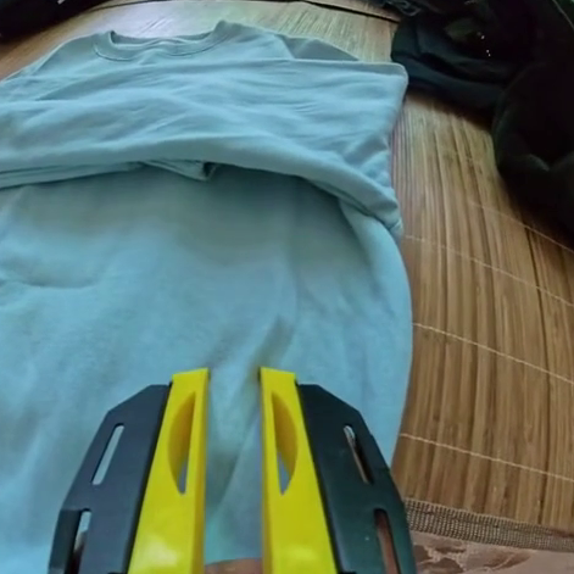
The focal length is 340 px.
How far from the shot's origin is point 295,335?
16.7cm

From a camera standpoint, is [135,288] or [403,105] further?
[403,105]

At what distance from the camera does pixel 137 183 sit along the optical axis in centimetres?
22.5

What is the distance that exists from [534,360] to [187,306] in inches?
8.32

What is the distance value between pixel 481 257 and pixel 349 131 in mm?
123

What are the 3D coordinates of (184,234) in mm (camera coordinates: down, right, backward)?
(-33, -59, -199)

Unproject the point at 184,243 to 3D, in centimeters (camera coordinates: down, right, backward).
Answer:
(-2.7, -5.8, -19.6)

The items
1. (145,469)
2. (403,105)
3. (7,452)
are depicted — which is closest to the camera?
(145,469)

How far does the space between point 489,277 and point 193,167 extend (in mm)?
203

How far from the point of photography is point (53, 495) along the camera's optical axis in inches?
4.55

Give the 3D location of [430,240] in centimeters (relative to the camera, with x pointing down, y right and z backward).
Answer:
(-3.5, 9.5, -22.4)

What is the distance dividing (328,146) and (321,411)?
0.580ft

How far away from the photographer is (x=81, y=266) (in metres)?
0.187

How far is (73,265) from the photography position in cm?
18.7

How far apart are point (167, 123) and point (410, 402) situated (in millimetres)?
223

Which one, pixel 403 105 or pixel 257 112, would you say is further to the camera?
pixel 403 105

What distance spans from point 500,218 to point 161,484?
0.956 ft

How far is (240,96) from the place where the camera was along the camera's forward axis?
0.267 meters

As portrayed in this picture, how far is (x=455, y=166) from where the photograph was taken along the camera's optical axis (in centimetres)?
27.7

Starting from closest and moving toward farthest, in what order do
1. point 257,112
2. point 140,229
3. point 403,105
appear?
point 140,229
point 257,112
point 403,105

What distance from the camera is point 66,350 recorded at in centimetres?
15.5

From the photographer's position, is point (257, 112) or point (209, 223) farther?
point (257, 112)

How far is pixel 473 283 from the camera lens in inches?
8.24
